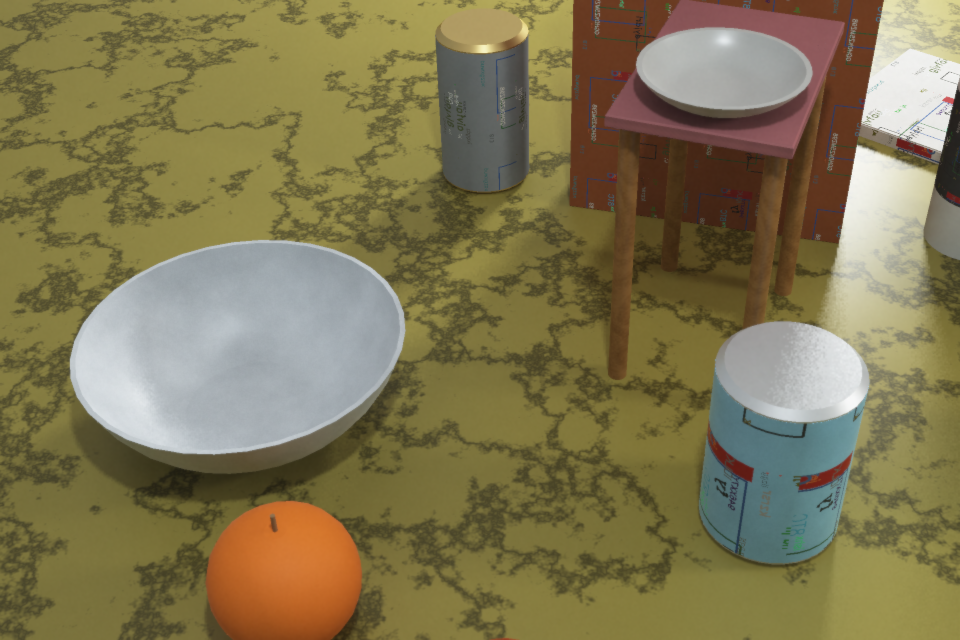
The z-distance from the camera to the can at (483, 99) is 34.7 inches.
The bowl at (239, 354) sits 31.2 inches from the camera.
The scene depth at the point at (863, 102) is 31.6 inches.
From the lens, the point at (214, 367) is about 30.8 inches away.
